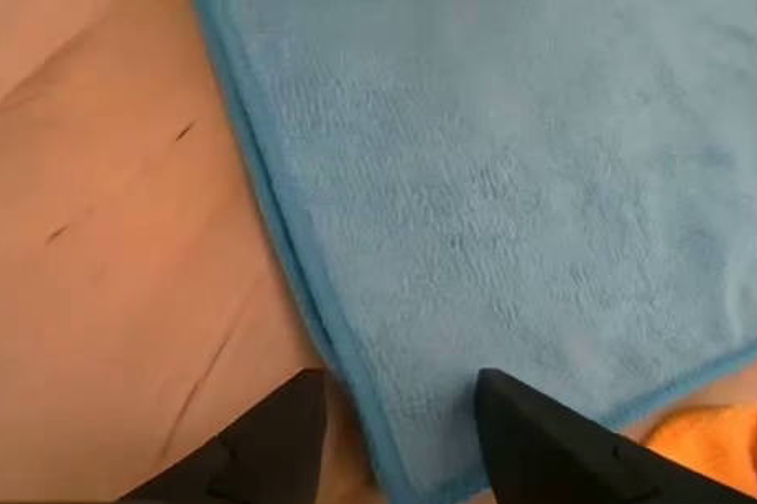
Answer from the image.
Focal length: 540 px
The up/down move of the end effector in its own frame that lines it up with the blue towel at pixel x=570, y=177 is 3.5 centimetres up.
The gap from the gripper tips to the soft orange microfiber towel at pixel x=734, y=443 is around 9.4 centimetres.
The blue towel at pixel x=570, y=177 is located 8.2 centimetres from the end effector's fingertips.
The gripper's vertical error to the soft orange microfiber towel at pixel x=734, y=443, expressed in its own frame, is 2.8 centimetres down.
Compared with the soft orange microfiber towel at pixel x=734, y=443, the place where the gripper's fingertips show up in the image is higher.
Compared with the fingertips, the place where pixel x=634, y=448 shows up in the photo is lower.
